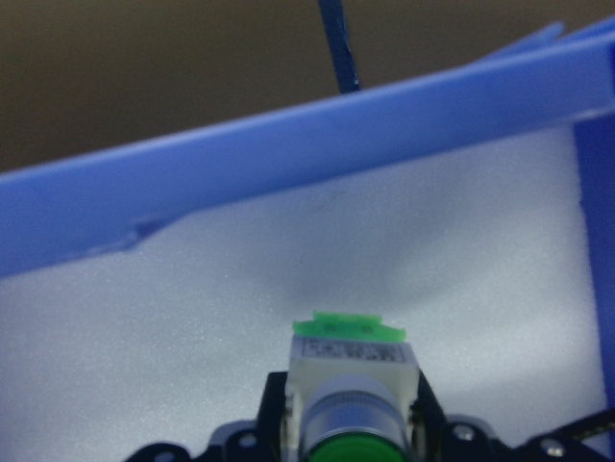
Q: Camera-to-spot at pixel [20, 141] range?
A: The camera is 0.194 metres from the spot at pixel [20, 141].
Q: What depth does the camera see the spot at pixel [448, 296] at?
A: Depth: 0.205 metres.
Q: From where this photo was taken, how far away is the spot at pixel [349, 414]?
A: Its depth is about 0.112 metres.
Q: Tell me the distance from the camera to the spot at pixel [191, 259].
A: The spot at pixel [191, 259] sits about 0.202 metres away.
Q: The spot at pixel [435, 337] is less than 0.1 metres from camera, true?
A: no
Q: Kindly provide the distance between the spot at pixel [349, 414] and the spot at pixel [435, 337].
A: Around 0.106 metres, point to point.
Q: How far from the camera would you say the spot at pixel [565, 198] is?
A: The depth is 0.205 metres.
